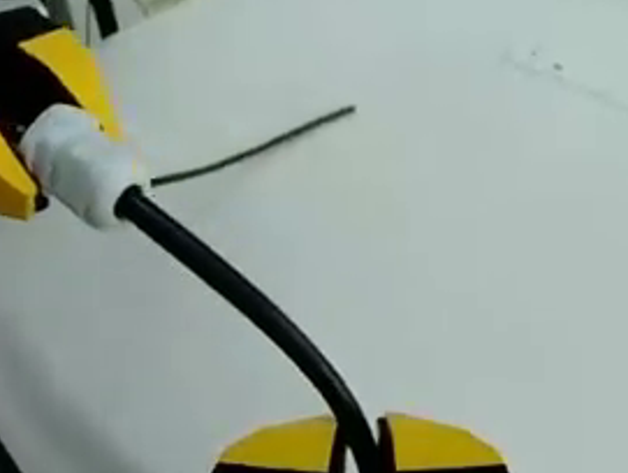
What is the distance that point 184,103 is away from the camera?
461 mm

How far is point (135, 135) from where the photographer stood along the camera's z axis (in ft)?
1.42

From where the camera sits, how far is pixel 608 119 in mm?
414

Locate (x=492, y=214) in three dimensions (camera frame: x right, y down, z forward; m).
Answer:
(0.131, -0.014, 0.344)

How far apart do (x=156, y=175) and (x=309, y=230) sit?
0.471ft

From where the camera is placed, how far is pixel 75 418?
0.837ft

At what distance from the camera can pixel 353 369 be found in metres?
0.27

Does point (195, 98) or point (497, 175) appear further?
point (195, 98)

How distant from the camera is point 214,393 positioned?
10.52 inches

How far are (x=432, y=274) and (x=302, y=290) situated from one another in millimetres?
84

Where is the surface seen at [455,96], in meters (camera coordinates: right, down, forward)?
(0.137, -0.134, 0.447)

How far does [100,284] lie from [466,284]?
24.8cm

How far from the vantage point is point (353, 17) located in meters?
0.58

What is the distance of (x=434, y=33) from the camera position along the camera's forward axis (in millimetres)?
539

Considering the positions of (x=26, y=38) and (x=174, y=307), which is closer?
(x=26, y=38)

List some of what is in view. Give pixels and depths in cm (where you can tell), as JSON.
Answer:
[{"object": "gland", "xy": [75, 163], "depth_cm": 9.7}, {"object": "cable", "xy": [246, 300]}]

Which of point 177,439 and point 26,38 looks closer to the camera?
point 26,38
